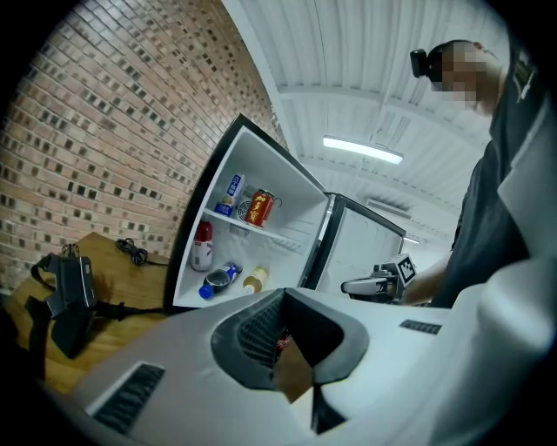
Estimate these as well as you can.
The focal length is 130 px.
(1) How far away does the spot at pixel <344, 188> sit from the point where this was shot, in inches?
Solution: 131.3 in
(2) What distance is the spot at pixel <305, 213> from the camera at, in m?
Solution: 0.529 m
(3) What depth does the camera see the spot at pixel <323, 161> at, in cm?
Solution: 279.5 cm
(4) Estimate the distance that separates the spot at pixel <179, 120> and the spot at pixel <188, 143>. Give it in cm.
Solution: 17.5 cm
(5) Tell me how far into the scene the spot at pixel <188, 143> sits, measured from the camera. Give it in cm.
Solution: 75.5 cm
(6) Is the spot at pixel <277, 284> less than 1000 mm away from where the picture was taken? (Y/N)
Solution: Y
